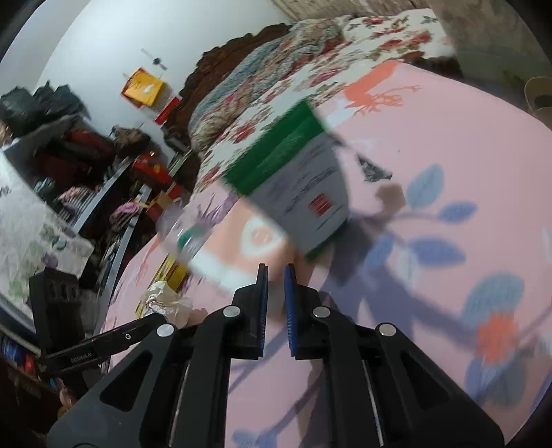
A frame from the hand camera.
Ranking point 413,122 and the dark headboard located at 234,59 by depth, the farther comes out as the dark headboard located at 234,59.
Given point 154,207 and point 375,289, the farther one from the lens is point 154,207.
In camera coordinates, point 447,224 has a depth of 98 millimetres.
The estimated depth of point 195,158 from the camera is 1773 millimetres.
